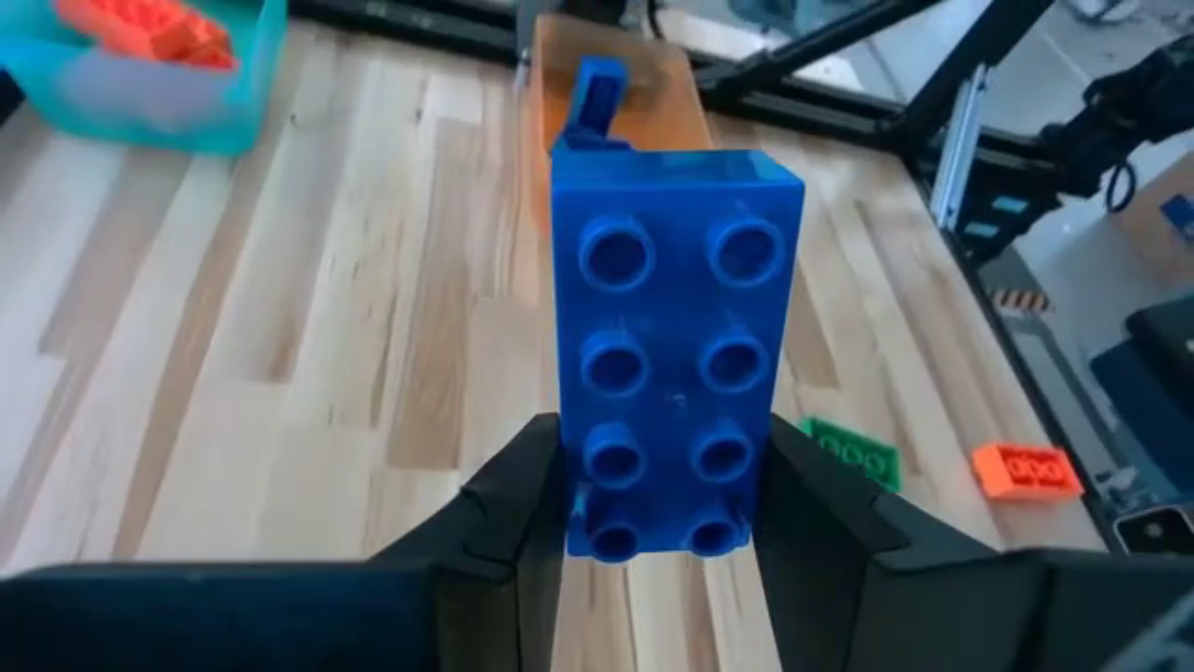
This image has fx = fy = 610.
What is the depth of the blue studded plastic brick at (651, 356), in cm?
8.9
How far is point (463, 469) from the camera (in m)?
0.32
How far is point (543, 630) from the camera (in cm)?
8.2
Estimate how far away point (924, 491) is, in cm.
40.4
